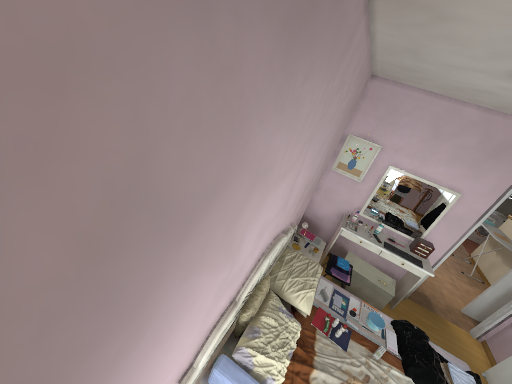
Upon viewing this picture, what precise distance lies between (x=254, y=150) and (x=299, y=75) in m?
0.24

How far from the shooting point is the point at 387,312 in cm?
283.3

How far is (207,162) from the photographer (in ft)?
1.29

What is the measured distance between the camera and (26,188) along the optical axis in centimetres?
17.9

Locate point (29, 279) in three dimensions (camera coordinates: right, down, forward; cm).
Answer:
(-22.4, 8.7, 21.5)

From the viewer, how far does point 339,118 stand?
177.4 cm

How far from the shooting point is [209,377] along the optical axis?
127.6 cm

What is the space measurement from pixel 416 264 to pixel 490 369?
54.99 inches

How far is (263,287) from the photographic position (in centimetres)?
166.4

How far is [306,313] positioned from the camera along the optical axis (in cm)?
176.8

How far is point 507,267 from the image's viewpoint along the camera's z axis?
3.90 m

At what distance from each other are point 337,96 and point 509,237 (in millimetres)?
5477

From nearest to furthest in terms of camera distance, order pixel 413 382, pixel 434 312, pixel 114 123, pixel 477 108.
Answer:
pixel 114 123 < pixel 413 382 < pixel 477 108 < pixel 434 312

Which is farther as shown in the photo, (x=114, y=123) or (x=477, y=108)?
(x=477, y=108)

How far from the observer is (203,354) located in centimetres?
111.1

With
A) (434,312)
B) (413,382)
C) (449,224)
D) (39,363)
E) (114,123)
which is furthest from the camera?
(434,312)

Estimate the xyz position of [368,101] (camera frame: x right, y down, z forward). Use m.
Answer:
(1.346, -1.083, 2.600)

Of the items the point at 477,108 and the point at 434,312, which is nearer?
the point at 477,108

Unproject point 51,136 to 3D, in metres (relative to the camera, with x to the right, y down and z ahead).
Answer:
(-0.167, -0.045, 0.177)

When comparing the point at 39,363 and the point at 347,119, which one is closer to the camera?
the point at 39,363

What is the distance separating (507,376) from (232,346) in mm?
2984

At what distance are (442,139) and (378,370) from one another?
7.747 ft

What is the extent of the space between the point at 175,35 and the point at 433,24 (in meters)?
1.12
